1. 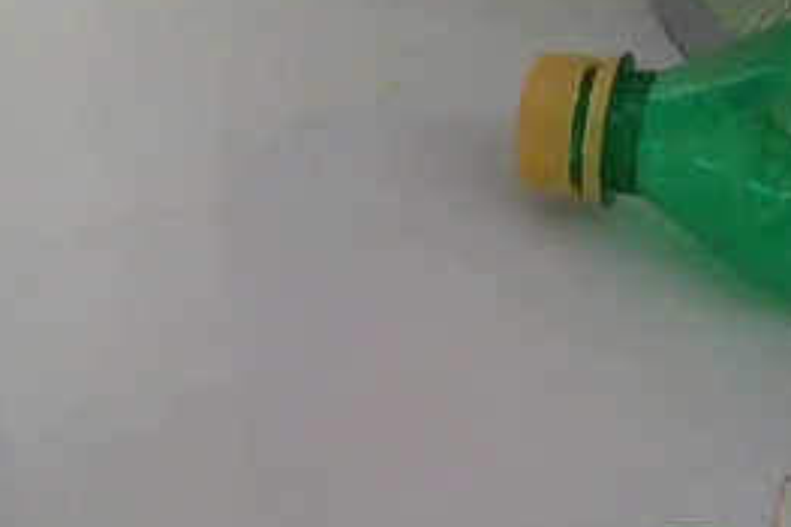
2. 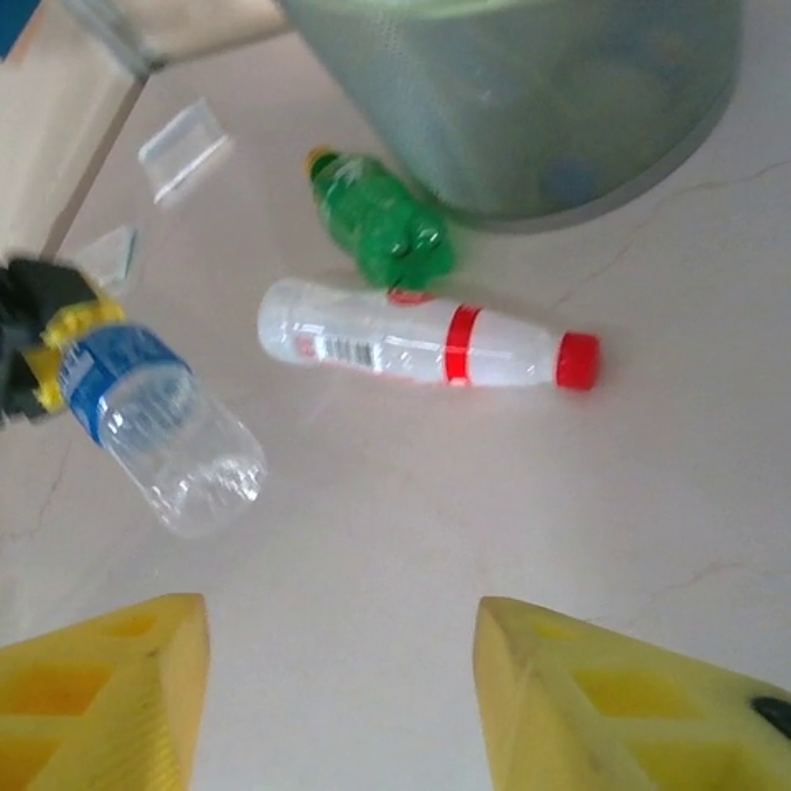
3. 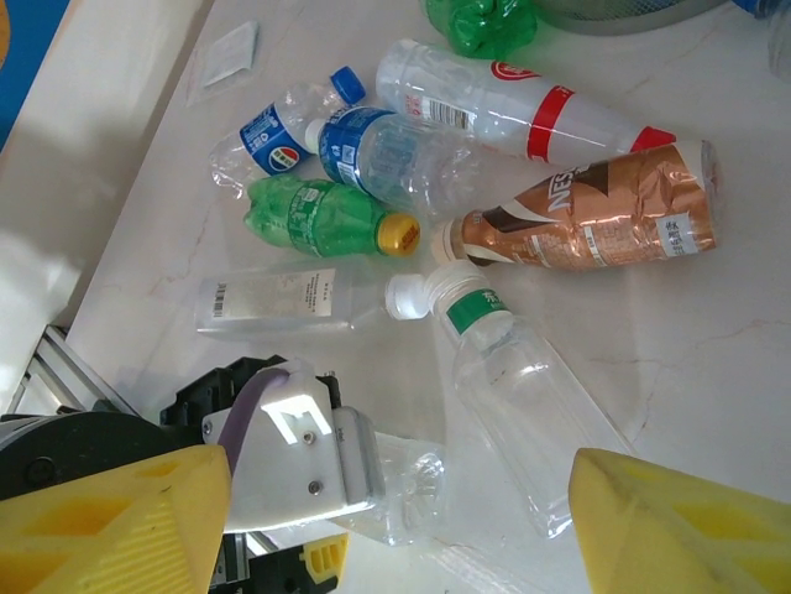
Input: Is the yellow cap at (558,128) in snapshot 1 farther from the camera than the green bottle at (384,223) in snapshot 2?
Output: nope
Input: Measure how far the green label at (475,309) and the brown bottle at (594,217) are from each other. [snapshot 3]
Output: roughly 8.1 cm
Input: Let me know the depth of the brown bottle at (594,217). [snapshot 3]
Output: roughly 24.3 cm
